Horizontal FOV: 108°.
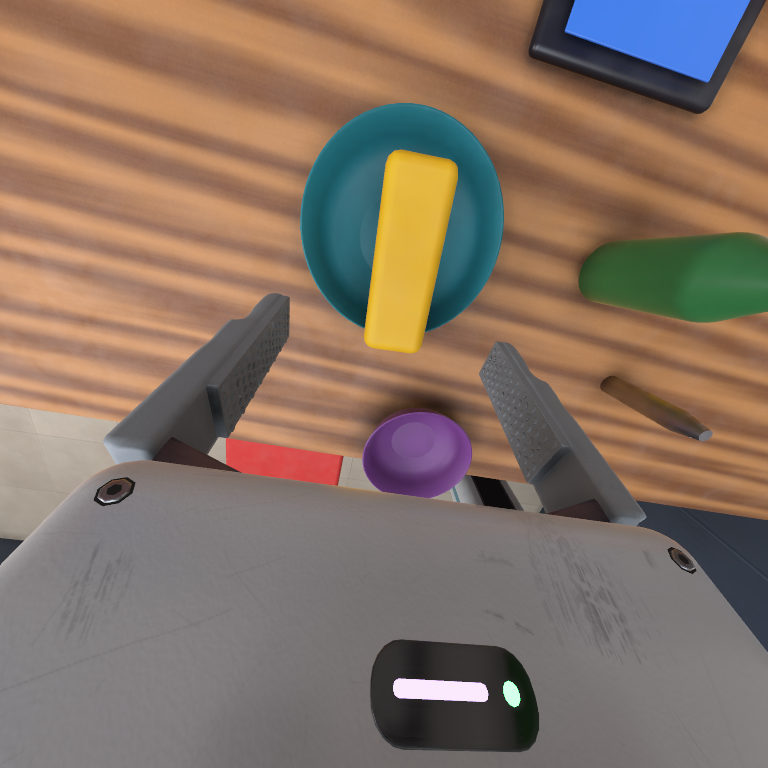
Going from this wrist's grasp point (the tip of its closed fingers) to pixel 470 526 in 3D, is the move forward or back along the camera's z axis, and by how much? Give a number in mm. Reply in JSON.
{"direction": "back", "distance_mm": 98}

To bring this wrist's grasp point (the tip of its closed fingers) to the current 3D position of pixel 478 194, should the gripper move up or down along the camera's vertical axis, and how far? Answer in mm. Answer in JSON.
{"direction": "up", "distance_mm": 145}

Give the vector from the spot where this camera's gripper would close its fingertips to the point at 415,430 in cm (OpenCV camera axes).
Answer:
(3.8, 8.6, 22.8)

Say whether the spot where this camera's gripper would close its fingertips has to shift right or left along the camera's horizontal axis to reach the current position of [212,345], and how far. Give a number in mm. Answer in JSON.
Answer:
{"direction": "left", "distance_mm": 59}

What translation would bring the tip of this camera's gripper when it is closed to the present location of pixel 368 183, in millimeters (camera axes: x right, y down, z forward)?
(-19, -160, 110)

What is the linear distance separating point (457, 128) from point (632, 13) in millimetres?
155

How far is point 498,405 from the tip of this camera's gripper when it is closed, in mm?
61

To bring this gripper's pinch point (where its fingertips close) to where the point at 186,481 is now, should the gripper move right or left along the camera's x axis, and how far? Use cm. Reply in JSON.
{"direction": "left", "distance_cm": 3.5}

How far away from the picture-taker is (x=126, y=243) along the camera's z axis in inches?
10.97

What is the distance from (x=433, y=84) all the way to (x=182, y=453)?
33.3 cm

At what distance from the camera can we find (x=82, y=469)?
59.53 inches

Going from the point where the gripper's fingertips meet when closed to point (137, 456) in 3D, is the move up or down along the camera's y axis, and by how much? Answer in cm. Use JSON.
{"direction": "down", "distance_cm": 3.9}

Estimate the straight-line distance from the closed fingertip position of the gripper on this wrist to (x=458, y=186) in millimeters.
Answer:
201

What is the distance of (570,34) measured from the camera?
0.214 m

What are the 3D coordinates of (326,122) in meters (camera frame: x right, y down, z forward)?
(-0.051, -0.230, 0.244)

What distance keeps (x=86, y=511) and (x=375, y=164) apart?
0.982ft

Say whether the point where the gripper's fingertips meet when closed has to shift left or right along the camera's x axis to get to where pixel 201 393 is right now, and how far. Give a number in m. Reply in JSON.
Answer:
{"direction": "left", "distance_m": 0.053}

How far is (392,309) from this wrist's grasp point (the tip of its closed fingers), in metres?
0.101

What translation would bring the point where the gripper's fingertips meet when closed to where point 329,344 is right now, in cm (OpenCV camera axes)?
(-6.9, -2.3, 18.3)

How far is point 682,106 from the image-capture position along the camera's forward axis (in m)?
0.241
